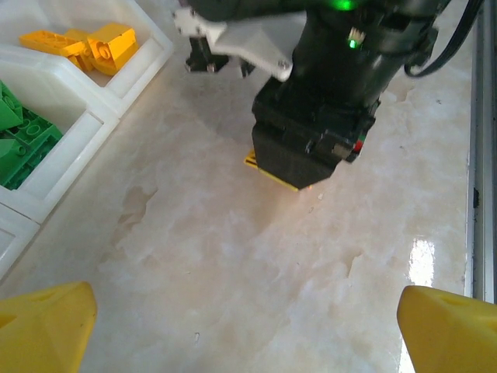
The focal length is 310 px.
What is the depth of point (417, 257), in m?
0.240
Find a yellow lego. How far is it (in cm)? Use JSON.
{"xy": [112, 44], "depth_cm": 32.0}
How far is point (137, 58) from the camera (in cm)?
32.5
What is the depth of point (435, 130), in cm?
30.6
